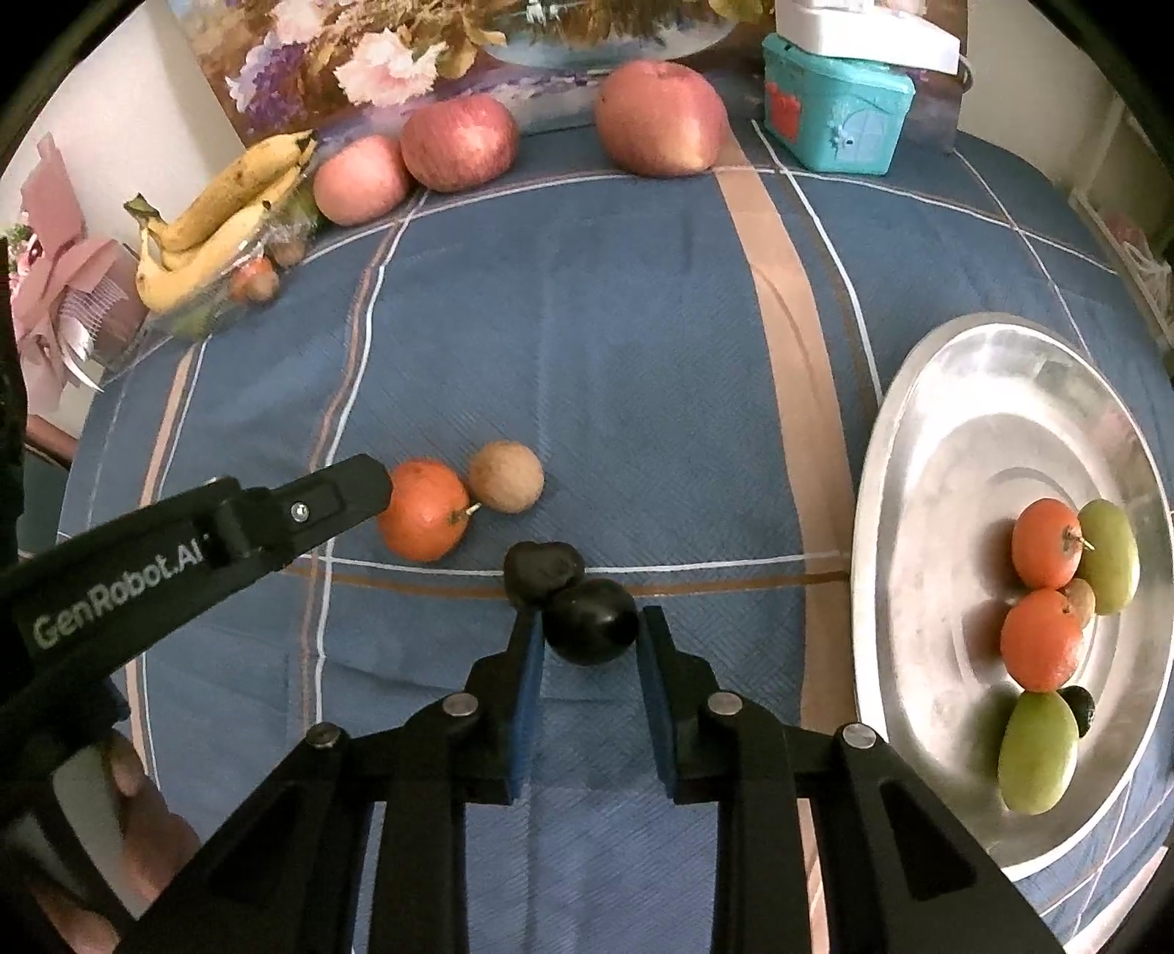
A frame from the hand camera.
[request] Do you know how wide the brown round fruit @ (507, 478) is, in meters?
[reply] 0.026 m.
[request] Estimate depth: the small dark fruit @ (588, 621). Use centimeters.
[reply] 11.3 cm.
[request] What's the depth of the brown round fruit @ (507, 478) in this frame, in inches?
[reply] 5.6 in.
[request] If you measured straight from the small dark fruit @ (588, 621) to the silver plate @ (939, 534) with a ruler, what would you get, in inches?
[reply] 5.2 in.
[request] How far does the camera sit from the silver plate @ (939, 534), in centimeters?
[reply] 12.8 cm.
